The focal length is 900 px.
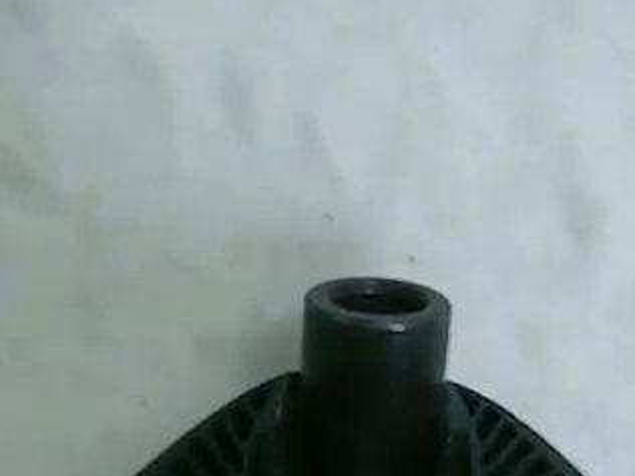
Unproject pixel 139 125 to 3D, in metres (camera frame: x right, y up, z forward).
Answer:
(-0.025, 0.016, 0.135)

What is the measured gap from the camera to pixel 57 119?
0.14 meters

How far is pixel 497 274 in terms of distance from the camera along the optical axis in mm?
131

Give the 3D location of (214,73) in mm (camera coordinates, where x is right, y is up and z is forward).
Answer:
(-15, 23, 134)

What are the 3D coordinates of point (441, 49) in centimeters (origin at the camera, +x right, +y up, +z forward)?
(1.8, 2.7, 13.1)

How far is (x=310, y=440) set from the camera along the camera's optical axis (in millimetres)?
118

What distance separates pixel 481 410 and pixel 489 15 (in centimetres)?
5.6

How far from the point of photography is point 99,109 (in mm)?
136

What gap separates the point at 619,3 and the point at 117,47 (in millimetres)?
72

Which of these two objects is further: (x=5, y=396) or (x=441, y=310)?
(x=5, y=396)

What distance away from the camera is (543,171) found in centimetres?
13.0

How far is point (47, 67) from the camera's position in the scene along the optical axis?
136mm

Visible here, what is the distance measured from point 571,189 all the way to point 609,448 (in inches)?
1.54

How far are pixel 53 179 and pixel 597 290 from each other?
81mm

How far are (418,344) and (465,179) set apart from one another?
0.03 meters

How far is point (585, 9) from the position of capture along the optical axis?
12.9 cm

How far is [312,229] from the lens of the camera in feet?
0.44

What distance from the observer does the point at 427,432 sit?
115mm

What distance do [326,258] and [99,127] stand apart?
0.04 metres
